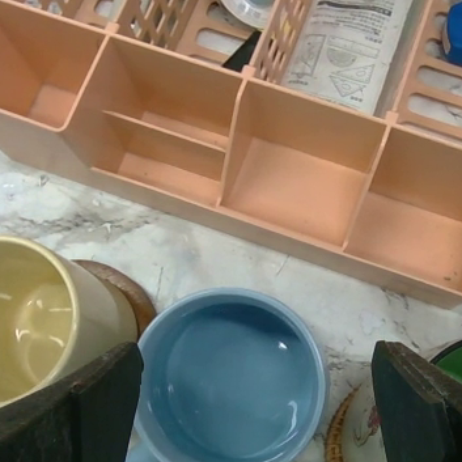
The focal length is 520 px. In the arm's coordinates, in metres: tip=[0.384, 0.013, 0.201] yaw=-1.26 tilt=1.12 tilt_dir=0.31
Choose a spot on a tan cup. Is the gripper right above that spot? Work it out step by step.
Tan cup: pixel (5, 317)
Going straight down, the gripper lands at: (265, 383)
Error right in the image ≈ -0.153 m
Error up in the image ≈ 0.039 m
Image right, in the arm's axes = (cos(yaw), sin(yaw)) = (cos(-1.26), sin(-1.26)) = (0.306, -0.952)
Image up, in the arm's axes = (-sin(yaw), cos(yaw)) = (0.952, 0.306)
Move = error right * image right + error up * image up = -0.153 * (0.306, -0.952) + 0.039 * (0.952, 0.306) = (-0.010, 0.158) m
New position = tip + move = (0.384, 0.013) + (-0.010, 0.158) = (0.374, 0.171) m
Length of the move = sqrt((-0.010)^2 + 0.158^2) = 0.158 m
Lined up (within 0.02 m)? 0.158 >= 0.02, so no
